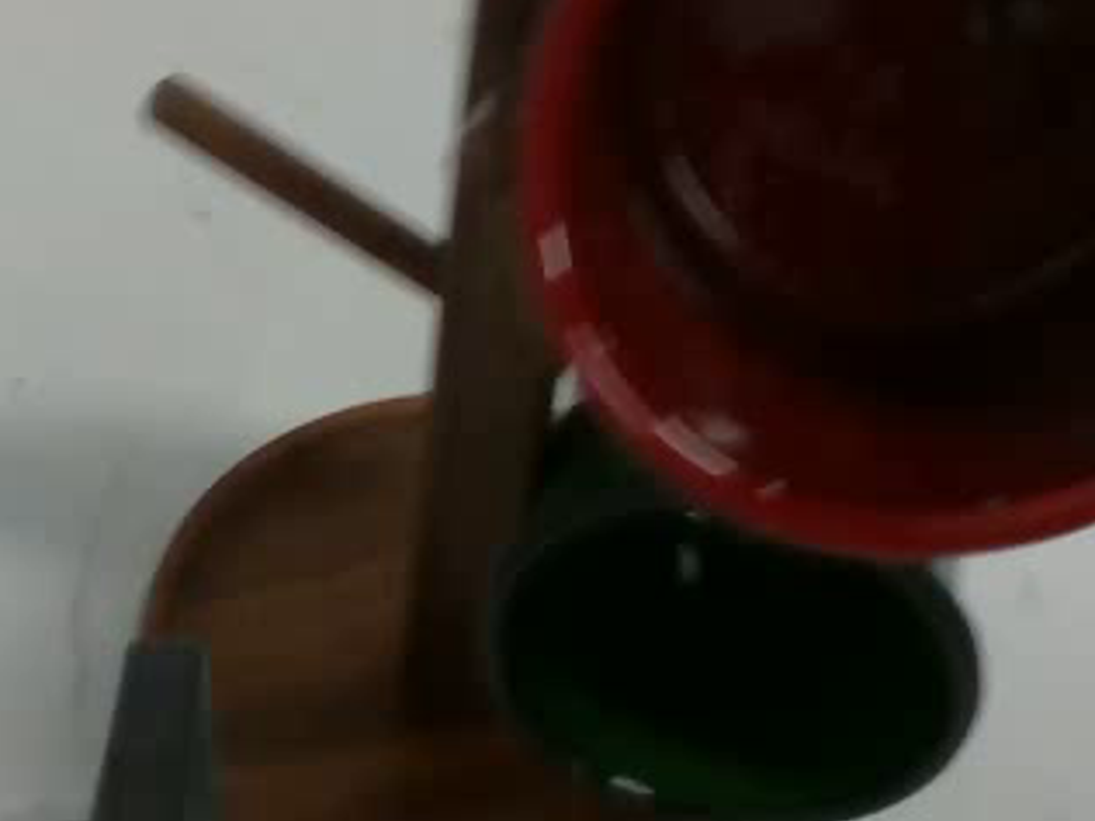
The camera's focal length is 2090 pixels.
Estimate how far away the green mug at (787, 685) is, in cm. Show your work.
Real span ≈ 8.5 cm
Opposite edges: (516, 562), (949, 759)
Span in the image = √((949 − 516)² + (759 − 562)²) = 476 px
Distance = focal length × real span ÷ span in the image = 2090 × 8.5 ÷ 476 = 37.3 cm
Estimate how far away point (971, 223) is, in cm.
32.4
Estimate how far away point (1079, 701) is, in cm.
48.4
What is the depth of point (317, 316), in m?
0.549
